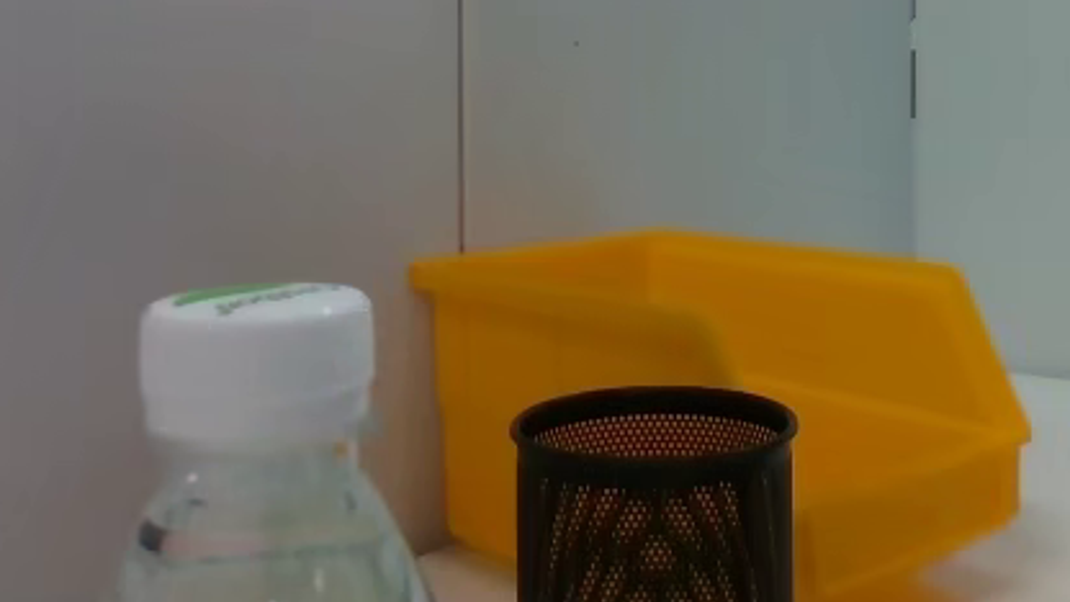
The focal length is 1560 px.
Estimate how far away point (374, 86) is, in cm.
63.4
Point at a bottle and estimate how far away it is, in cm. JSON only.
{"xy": [258, 536], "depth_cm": 21.9}
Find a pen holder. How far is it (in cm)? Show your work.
Location: (654, 546)
Edges: (518, 550), (790, 550)
Apparent size = 790 - 518 = 272 px
Actual size ≈ 7.6 cm
Distance from the camera = focal length × actual size / apparent size = 1560 × 7.6 / 272 = 43.6 cm
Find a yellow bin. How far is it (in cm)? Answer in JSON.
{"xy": [770, 356], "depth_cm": 68.3}
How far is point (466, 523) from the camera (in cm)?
65.4
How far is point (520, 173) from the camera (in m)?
0.708
